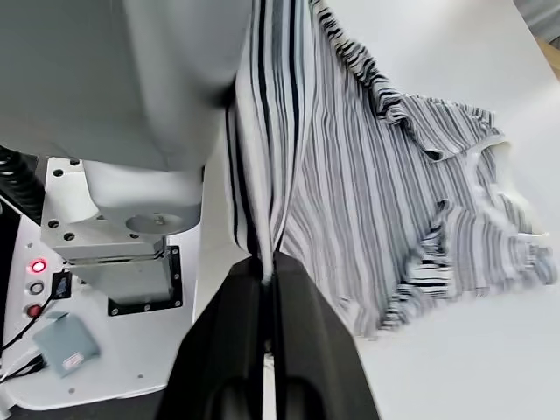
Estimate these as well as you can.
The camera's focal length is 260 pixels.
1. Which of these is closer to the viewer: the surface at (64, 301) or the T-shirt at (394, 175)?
The T-shirt at (394, 175).
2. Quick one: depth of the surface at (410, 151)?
About 30 cm.
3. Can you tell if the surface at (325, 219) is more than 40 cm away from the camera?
No.
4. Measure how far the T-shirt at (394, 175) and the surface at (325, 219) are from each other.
About 9 cm.
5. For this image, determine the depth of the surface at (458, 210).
About 28 cm.
